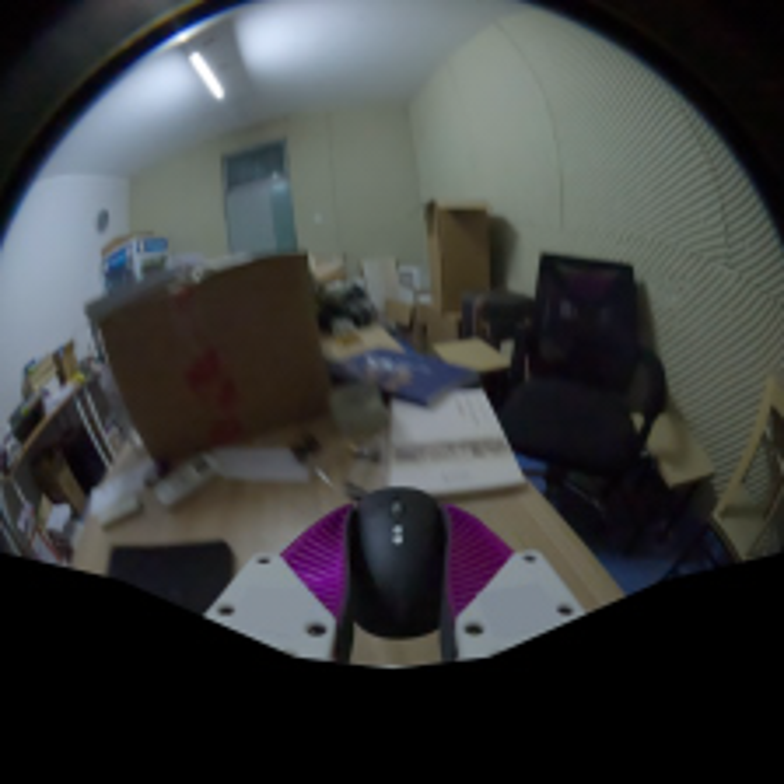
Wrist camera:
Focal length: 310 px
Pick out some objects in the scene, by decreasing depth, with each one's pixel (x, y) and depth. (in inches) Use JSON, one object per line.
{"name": "brown cardboard box", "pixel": [397, 313], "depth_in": 111.3}
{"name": "brown cardboard box", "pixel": [432, 327], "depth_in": 91.3}
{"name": "brown cardboard box", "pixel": [456, 232], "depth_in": 70.6}
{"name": "black office chair", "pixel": [586, 400], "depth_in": 38.3}
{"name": "brown cardboard box", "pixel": [232, 355], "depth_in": 17.9}
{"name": "white book", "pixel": [456, 446], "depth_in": 16.7}
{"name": "white power strip", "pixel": [183, 481], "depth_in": 15.7}

